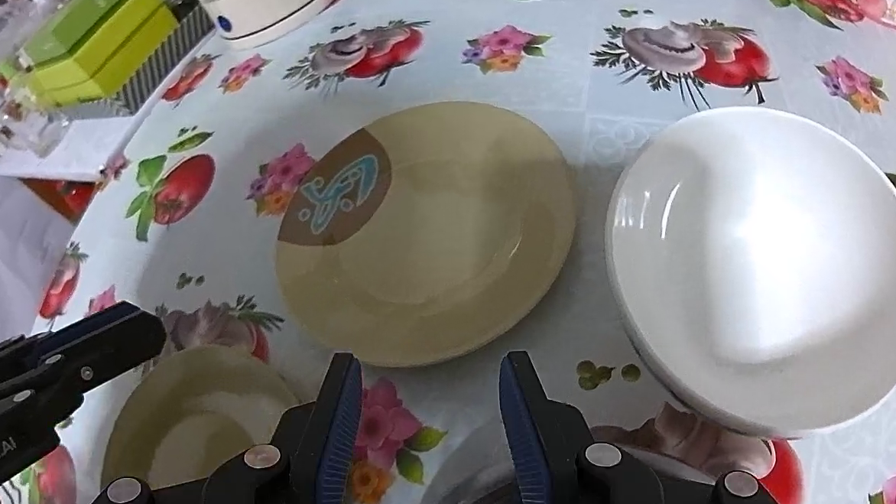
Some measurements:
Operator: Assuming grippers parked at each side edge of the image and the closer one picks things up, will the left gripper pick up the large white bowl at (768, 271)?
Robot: no
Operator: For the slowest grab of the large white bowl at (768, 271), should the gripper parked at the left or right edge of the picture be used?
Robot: left
